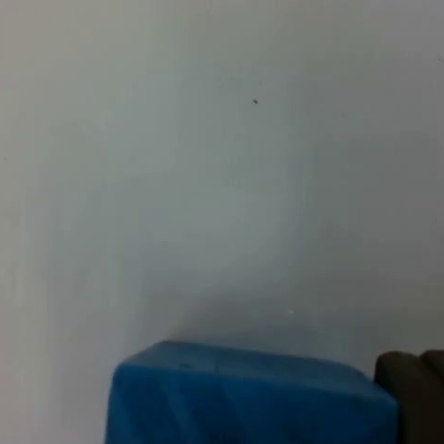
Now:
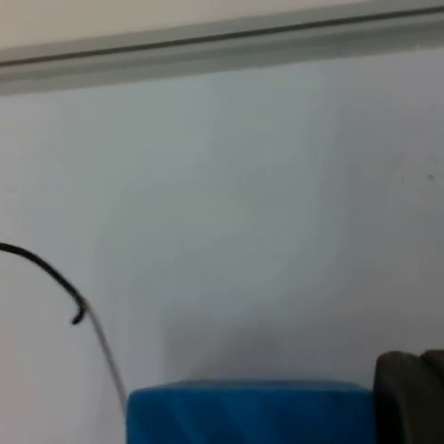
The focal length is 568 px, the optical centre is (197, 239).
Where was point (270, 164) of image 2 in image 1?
[102, 103]
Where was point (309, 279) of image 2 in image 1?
[146, 226]
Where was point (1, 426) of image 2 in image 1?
out of view
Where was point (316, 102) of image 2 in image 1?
[147, 31]
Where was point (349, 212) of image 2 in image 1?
[185, 151]
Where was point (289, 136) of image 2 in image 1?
[120, 70]
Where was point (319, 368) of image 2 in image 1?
[158, 317]
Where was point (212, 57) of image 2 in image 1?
out of view
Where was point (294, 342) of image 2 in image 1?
[133, 293]
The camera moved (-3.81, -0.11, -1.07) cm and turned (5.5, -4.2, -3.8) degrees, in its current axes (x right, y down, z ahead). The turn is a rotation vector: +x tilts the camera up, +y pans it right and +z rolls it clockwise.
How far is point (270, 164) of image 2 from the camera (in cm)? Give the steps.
In image 1: (102, 103)
Lens distortion: small
Without the rotation = (102, 103) rotated by (-5.5, 4.2, 3.8) degrees = (153, 156)
Shift in x = 153 - 270 = -117 px
Pixels from centre = 153 - 197 = -44 px
Depth = (focal length · move right - pixels from centre · move ahead) / shift = (568 · (-3.81) - (-44) · (-1.07)) / (-117) = (-2164.08 - 47.08) / (-117) = -2211.16 / (-117) = 18.9 cm
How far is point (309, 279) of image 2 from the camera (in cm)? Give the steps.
In image 1: (146, 226)
Lens distortion: small
Without the rotation = (146, 226) rotated by (-5.5, 4.2, 3.8) degrees = (187, 279)
Shift in x = 187 - 309 = -122 px
Pixels from centre = 187 - 197 = -10 px
Depth = (focal length · move right - pixels from centre · move ahead) / shift = (568 · (-3.81) - (-10) · (-1.07)) / (-122) = (-2164.08 - 10.7) / (-122) = -2174.78 / (-122) = 17.8 cm
